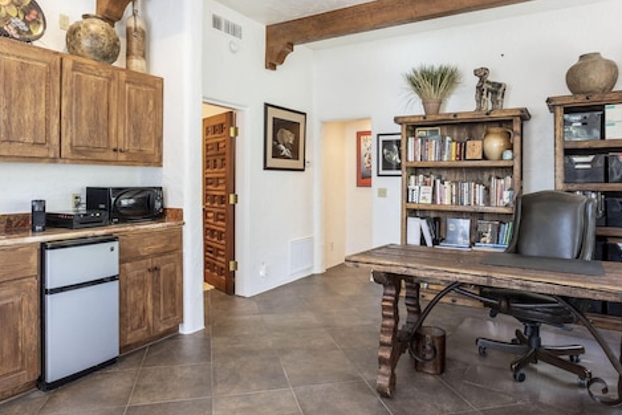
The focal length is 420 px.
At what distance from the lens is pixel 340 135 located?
19.9 ft

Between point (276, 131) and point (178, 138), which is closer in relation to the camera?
point (178, 138)

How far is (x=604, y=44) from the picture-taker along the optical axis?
393 centimetres

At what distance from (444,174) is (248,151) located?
7.15 ft

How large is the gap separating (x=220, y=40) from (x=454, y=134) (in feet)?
8.67

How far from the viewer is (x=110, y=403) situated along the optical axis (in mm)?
2332

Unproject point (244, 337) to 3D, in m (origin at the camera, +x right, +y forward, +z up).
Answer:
(-0.53, 3.34, -1.03)

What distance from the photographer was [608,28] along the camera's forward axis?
3.90 metres

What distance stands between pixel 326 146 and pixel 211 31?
2.34 m

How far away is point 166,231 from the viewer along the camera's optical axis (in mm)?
3192

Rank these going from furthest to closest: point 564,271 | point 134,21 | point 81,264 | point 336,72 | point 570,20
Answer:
point 336,72 → point 570,20 → point 134,21 → point 81,264 → point 564,271

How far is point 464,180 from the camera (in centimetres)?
453

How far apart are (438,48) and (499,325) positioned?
3.03 meters

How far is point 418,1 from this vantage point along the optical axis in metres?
3.78

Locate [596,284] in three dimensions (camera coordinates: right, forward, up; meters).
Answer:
(1.28, 1.91, -0.34)

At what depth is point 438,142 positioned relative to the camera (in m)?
4.40

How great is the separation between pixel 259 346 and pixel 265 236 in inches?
67.3

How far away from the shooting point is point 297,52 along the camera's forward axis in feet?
17.0

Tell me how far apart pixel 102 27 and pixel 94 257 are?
5.41 feet

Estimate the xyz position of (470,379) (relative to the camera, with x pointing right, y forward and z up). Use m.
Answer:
(1.00, 2.67, -1.08)

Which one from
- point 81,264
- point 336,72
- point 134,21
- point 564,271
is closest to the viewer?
point 564,271

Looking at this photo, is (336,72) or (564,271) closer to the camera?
(564,271)

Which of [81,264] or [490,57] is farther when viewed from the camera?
[490,57]
